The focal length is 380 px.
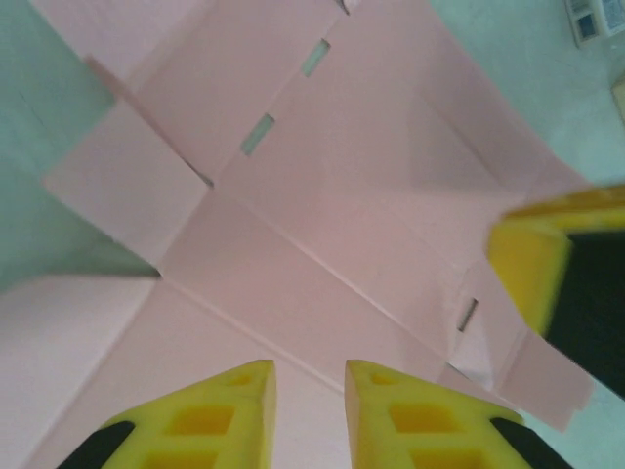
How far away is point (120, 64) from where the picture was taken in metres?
0.14

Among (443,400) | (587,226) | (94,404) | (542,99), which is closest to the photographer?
(443,400)

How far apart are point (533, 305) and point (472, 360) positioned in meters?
0.10

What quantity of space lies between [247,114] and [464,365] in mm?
172

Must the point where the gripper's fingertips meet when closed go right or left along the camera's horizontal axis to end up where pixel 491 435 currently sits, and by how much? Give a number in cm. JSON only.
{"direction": "right", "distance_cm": 2.8}

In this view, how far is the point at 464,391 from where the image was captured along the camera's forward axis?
0.687 feet

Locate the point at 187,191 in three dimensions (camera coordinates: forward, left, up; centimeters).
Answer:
(14.6, 4.6, 1.7)

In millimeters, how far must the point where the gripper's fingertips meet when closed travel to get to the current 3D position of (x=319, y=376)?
83

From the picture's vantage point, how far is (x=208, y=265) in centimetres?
15.0

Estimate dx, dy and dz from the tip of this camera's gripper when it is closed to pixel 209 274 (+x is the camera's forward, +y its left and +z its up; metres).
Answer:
(0.057, 0.039, 0.020)

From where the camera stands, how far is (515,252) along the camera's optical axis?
0.419 ft

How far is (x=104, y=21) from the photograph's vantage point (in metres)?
0.13

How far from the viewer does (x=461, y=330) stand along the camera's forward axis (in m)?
0.21

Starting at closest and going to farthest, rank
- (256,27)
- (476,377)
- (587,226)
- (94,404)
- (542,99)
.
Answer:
(587,226)
(94,404)
(256,27)
(476,377)
(542,99)

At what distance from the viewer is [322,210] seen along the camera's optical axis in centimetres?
17.1

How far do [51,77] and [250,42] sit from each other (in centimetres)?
7.4

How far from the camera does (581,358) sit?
0.11 m

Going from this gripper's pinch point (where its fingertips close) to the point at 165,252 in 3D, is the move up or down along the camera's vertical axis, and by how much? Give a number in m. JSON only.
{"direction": "up", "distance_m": 0.029}

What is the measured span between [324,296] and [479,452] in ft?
0.38

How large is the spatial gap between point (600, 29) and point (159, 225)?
0.936 feet

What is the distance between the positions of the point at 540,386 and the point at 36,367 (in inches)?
10.47

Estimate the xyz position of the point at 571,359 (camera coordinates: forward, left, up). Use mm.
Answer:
(116, -81, -38)

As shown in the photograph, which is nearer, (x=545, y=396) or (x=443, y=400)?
(x=443, y=400)

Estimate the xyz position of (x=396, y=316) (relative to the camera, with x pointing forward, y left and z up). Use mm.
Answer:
(189, -44, -40)

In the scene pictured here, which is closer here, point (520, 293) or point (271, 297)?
point (520, 293)

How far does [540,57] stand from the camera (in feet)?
0.77

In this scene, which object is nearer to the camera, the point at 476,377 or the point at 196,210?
the point at 196,210
